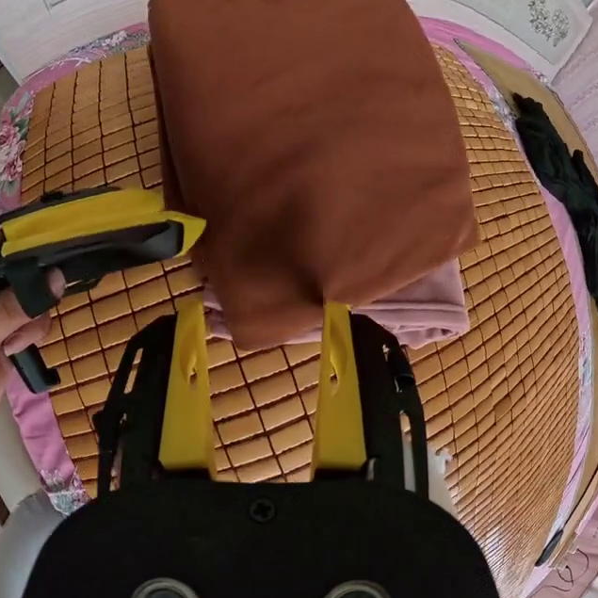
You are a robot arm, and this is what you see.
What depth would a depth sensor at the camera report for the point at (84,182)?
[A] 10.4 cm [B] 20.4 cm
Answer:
B
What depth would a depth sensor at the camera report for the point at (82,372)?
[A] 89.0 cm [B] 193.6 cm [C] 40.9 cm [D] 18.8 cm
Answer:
D
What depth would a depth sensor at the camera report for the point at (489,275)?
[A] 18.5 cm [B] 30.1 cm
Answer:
B
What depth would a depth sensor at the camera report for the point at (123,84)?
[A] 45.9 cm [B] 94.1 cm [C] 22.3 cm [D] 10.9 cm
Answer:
C
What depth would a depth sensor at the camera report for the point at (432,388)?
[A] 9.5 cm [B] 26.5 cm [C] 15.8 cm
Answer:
B
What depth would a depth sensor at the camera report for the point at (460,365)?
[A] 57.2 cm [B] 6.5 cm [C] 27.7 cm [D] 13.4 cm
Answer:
C
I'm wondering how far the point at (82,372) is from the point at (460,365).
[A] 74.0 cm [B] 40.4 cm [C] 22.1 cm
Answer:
B
